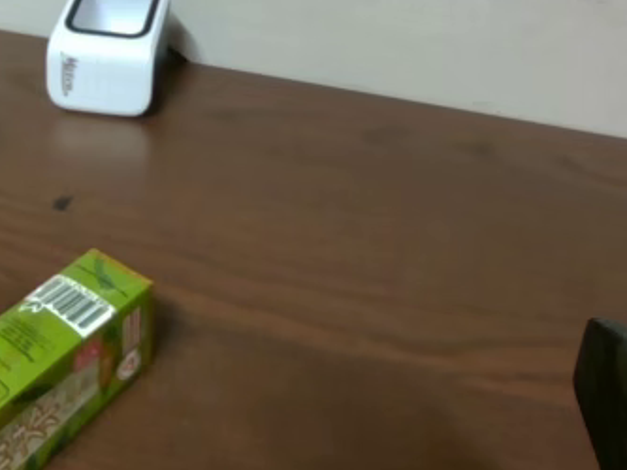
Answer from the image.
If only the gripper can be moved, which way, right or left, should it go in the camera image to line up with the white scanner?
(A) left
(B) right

A

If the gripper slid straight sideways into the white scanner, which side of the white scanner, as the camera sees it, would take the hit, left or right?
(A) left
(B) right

B

